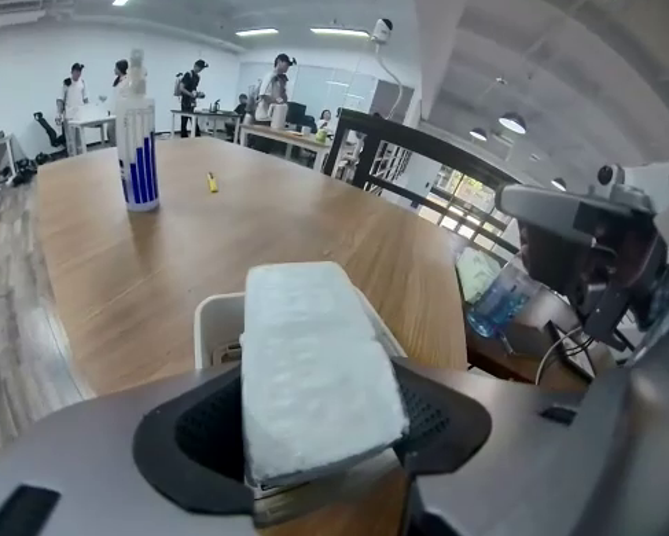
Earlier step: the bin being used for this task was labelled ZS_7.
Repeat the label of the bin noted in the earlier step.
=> ZS_7
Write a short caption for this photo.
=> A gripper camera looks over a white package and a wooden table in a bright room with people in the background.
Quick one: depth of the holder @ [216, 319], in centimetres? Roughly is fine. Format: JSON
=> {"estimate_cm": 13}
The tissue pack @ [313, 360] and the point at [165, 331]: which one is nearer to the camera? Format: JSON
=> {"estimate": "tissue pack @ [313, 360]"}
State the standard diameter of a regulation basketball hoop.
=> A regulation basketball hoop is 18 inches (about 46 cm) in diameter.
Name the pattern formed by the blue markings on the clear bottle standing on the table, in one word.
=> Stripes
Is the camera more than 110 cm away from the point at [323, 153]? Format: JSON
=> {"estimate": true}
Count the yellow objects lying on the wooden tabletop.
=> There is one yellow object lying on the wooden tabletop.
